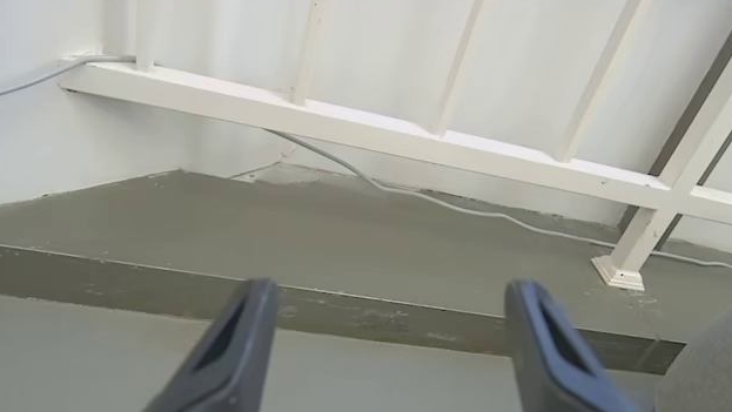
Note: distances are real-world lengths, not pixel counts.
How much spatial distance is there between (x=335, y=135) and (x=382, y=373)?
31.9 cm

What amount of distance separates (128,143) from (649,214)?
0.787 meters

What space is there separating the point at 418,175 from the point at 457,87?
27.6cm

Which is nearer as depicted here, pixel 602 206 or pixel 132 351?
pixel 132 351

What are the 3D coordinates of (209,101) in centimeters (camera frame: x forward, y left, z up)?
(73.6, 19.5, 12.9)

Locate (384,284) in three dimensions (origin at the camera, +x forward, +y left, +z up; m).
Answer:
(0.789, -0.025, -0.109)

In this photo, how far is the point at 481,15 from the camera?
71.6cm

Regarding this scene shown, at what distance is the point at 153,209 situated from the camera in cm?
79.7

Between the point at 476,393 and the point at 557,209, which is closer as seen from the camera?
the point at 476,393

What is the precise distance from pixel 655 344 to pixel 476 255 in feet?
0.986

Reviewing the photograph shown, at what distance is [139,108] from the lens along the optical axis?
79.7 centimetres

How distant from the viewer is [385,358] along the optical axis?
0.758 metres

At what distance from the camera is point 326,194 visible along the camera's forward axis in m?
0.953

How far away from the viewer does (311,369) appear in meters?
0.710

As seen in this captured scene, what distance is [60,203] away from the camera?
75.4 centimetres

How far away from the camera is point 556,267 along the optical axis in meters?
0.948

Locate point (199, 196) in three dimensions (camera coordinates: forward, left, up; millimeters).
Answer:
(857, 247, 13)

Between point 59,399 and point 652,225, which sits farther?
point 652,225

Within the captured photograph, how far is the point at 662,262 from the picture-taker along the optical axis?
1069 millimetres

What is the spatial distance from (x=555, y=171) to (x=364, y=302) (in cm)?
33.3

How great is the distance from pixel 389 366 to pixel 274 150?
1.346ft
